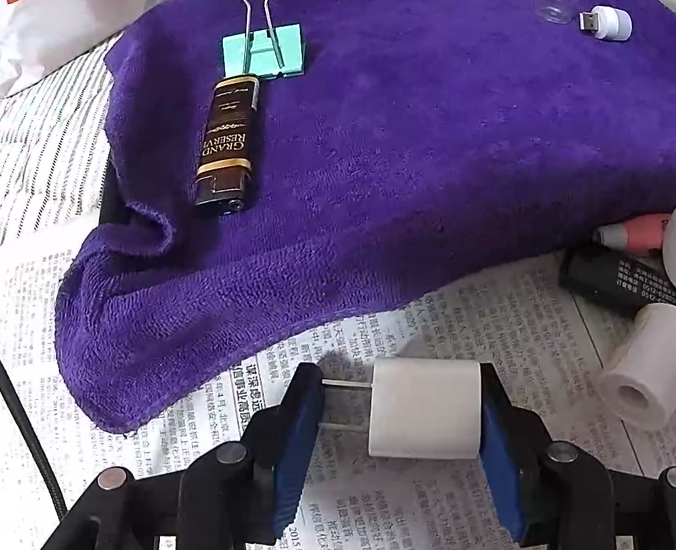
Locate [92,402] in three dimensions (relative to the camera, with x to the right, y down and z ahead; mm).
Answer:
(-85, 42, 116)

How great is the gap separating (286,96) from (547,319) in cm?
15.0

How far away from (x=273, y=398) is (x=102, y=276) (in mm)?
66

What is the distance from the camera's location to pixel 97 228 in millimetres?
118

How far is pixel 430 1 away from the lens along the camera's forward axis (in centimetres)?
21.3

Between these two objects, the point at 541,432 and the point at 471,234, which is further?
the point at 471,234

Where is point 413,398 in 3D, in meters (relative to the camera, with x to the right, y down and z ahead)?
(0.019, 0.032, 0.101)

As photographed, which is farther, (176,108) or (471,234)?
(176,108)

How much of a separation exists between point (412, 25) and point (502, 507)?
0.23 metres

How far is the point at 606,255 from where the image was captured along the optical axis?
12.1cm

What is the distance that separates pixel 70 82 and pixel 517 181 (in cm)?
31.5

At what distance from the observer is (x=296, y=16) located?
8.33 inches

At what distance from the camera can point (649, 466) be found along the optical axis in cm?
9.6

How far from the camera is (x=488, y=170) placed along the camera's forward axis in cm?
15.0

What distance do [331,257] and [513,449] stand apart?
6.4 cm

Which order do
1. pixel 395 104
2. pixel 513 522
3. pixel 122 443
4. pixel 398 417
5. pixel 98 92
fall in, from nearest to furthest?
pixel 513 522, pixel 398 417, pixel 122 443, pixel 395 104, pixel 98 92

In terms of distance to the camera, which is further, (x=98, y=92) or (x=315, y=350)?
(x=98, y=92)

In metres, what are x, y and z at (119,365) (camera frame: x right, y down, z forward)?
(-0.066, 0.027, 0.109)

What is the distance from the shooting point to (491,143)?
0.16 metres

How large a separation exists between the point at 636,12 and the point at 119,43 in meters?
0.34

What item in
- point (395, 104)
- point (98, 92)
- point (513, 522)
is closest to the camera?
point (513, 522)

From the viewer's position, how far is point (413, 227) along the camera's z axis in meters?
0.11

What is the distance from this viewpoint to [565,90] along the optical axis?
169mm
